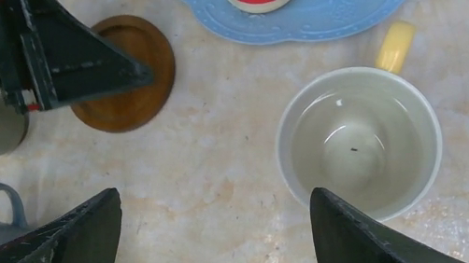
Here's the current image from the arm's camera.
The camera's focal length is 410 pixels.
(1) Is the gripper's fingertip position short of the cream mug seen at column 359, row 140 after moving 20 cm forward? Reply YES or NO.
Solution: NO
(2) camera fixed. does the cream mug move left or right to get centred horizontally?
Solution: left
